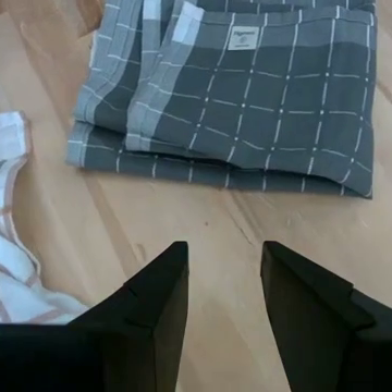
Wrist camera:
How much deeper does the spot at pixel <76, 23> sit in the image than the folded towel seen at <268, 98>? Reply in plain English. -> Around 76 mm deeper.
I'm wondering how far the folded towel seen at <268, 98> is from the spot at pixel <352, 353>. Reply in plain English. -> Best guess: 261 mm.
How much distance separates the camera from the spot at pixel <352, 353>? Reply in plain English. -> Maybe 57 mm.
